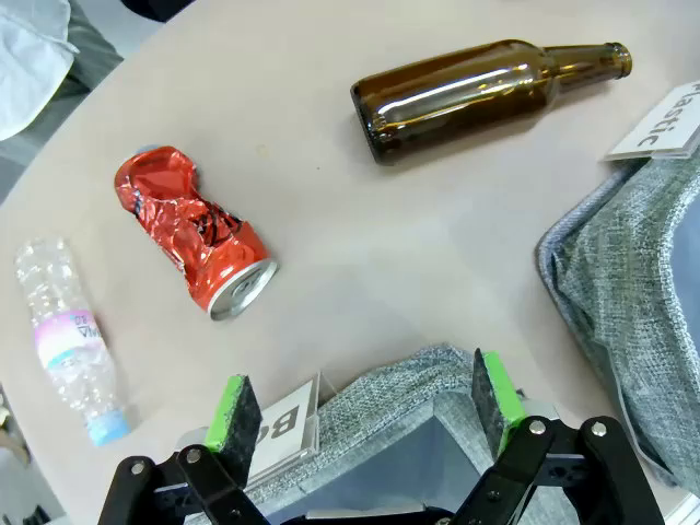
### Tell me how far into the scene the red can sits, measured from the camera. Report lengths in millimeters.
220 millimeters

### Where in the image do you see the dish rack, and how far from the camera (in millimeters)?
Can't see any dish rack

### Find the depth of the spot at (546, 85). Report lengths in millimeters.
198 millimeters

